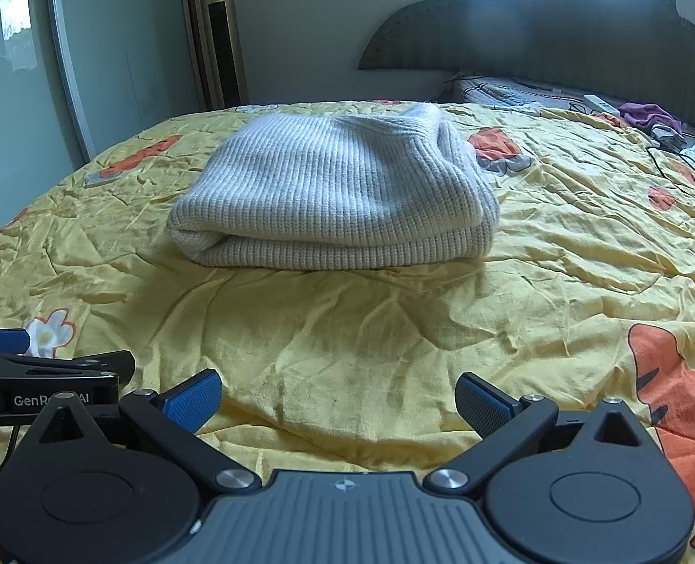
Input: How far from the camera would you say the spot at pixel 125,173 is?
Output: 48.1 cm.
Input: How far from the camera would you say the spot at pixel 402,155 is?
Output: 26.1 cm.
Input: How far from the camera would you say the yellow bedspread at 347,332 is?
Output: 21.4 cm.
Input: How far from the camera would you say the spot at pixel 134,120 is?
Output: 106.7 cm.
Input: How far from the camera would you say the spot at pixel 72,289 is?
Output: 25.7 cm.
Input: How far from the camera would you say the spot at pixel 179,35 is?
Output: 120.0 cm.
